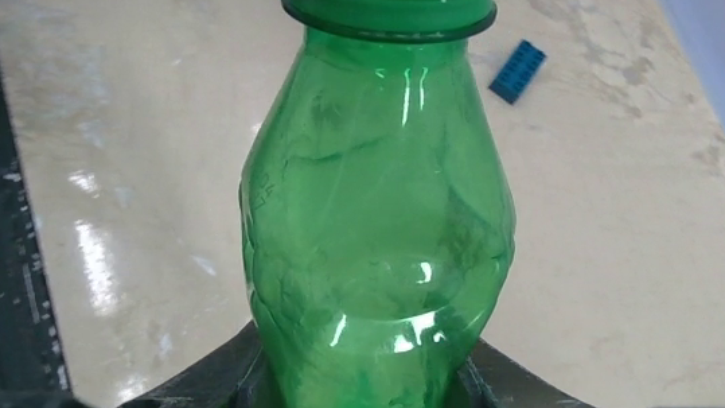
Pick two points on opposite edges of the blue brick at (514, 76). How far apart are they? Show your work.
Physical size: about 6.6 cm
Edges: (500, 97), (535, 47)
Size in the image = sqrt((535 - 500)^2 + (97 - 47)^2) = 61 px
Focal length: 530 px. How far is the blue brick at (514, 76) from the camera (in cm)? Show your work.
Distance = focal length * physical size / size in the image = 530 * 6.6 / 61 = 57.3 cm
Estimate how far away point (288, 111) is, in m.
0.09
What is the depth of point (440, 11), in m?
0.07
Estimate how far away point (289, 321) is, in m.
0.09
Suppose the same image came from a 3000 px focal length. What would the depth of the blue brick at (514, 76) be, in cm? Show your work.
Distance = focal length * physical size / size in the image = 3000 * 6.6 / 61 = 324.6 cm
